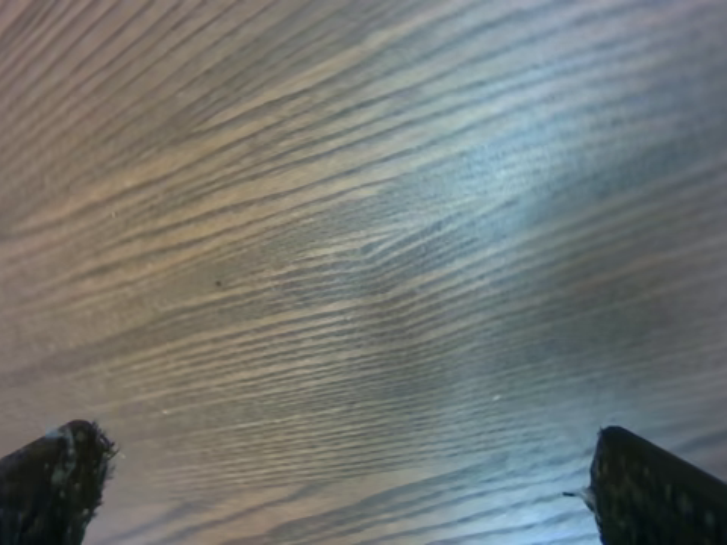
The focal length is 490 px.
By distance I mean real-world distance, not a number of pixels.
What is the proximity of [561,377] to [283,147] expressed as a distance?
0.453ft

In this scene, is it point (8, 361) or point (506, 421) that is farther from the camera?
point (8, 361)

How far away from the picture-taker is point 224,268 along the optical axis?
0.22 meters

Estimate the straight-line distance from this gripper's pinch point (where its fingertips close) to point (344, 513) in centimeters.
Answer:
13.8

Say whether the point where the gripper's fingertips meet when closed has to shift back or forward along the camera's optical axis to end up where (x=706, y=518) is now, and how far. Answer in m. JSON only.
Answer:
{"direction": "back", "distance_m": 0.027}

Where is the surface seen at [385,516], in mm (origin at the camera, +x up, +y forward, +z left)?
(-103, 207, -9)

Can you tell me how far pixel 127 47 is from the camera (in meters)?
0.22

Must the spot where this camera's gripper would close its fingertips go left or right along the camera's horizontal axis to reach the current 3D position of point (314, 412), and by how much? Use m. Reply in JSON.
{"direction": "left", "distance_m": 0.020}

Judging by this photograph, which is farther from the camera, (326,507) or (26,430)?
(26,430)

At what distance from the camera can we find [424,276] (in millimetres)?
187

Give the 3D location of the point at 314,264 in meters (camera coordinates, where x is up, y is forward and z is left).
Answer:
(0.003, 0.202, 0.020)

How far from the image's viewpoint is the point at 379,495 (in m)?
0.21

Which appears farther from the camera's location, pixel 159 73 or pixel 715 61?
pixel 159 73

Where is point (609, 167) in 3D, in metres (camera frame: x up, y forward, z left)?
(0.035, 0.162, -0.081)

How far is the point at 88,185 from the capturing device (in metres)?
0.24

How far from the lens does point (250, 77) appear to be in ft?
0.66

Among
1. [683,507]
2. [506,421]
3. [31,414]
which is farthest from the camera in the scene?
[31,414]

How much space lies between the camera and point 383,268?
7.58 inches

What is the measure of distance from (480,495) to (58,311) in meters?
0.23

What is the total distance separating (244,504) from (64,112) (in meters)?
0.21

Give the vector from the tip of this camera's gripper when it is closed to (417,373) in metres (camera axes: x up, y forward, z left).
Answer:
(-0.005, 0.099, -0.023)

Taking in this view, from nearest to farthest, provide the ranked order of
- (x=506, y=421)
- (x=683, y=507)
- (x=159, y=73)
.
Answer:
1. (x=683, y=507)
2. (x=506, y=421)
3. (x=159, y=73)

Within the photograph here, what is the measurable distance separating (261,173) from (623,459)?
0.544ft

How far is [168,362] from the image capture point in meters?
0.23

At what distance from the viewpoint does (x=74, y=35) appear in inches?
9.02

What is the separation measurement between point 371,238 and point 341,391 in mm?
66

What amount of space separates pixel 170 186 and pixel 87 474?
0.16m
